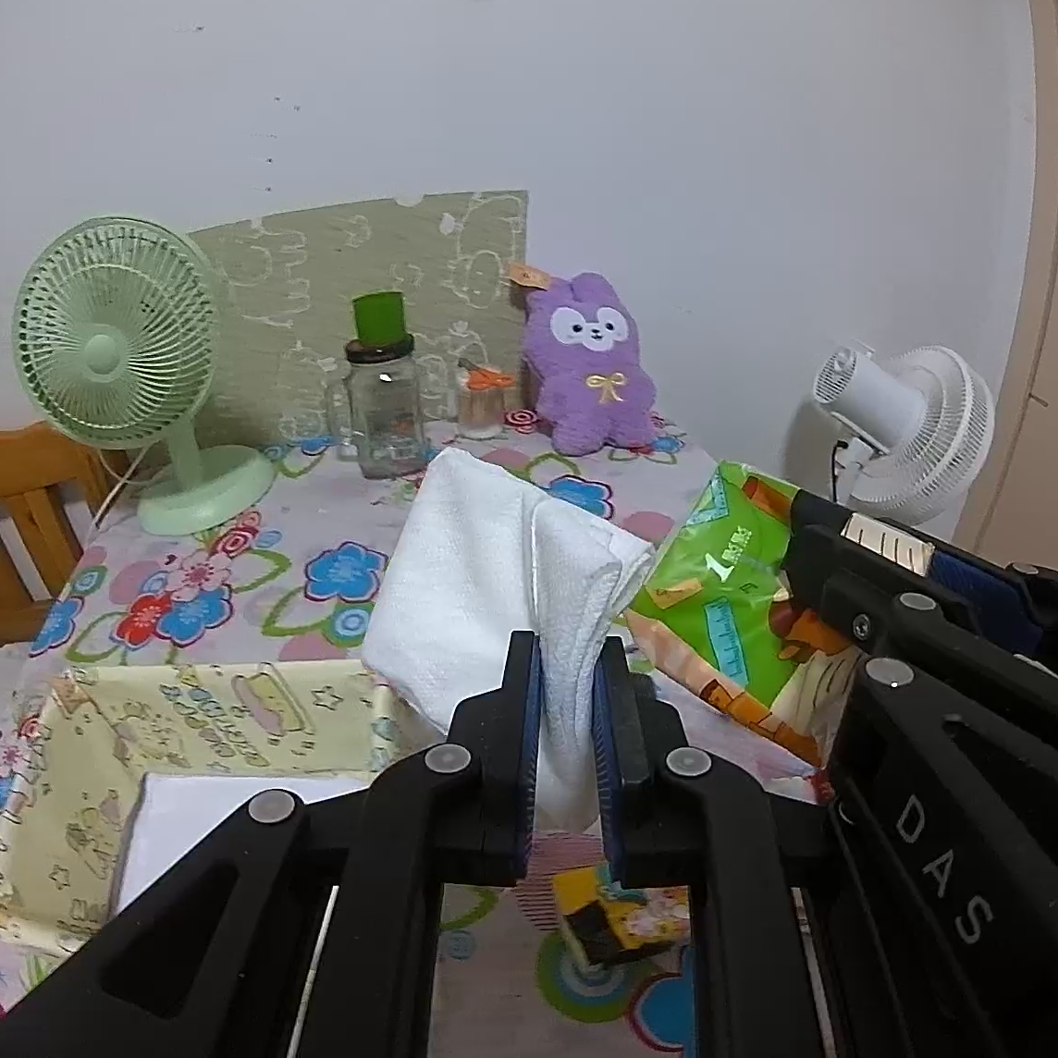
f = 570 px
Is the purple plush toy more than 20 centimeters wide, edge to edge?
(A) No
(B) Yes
A
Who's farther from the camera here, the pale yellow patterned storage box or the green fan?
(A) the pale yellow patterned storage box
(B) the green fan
B
